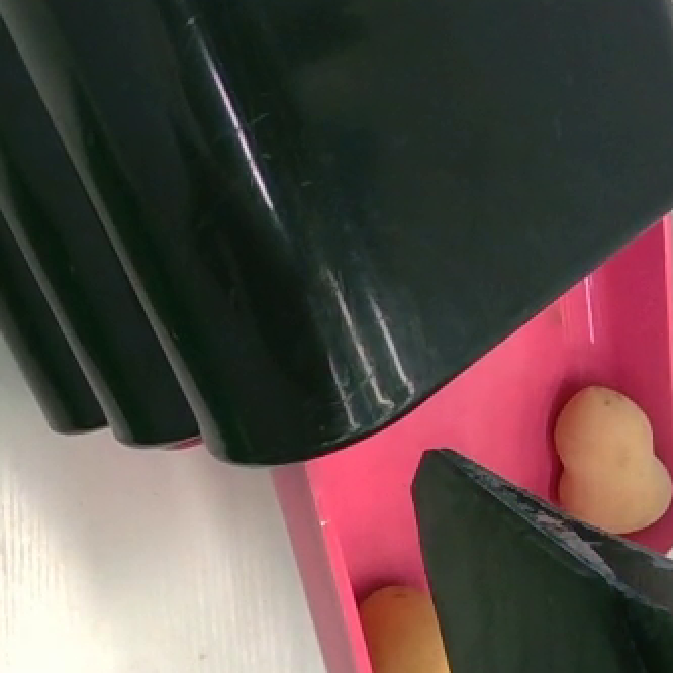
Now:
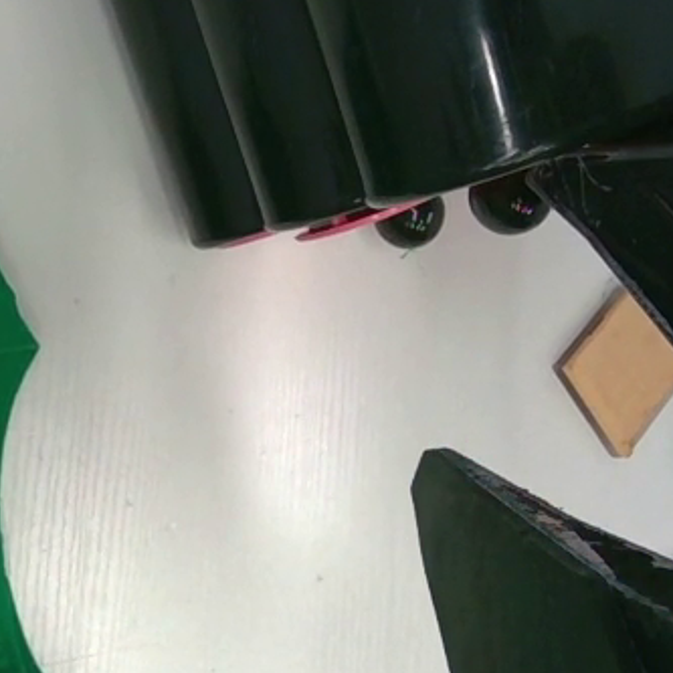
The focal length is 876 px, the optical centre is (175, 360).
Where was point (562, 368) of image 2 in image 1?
hidden
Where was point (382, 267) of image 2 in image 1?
hidden
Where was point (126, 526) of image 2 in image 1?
out of view
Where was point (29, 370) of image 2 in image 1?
out of view
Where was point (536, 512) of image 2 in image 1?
on the gripper
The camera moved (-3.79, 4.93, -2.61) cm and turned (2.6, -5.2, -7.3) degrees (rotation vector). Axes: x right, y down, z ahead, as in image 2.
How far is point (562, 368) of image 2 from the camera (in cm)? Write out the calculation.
In image 1: hidden, so can't triangulate
Depth by eye ≈ 45.2 cm
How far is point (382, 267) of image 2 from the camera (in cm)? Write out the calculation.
In image 1: hidden, so can't triangulate
Depth by eye ≈ 41.2 cm
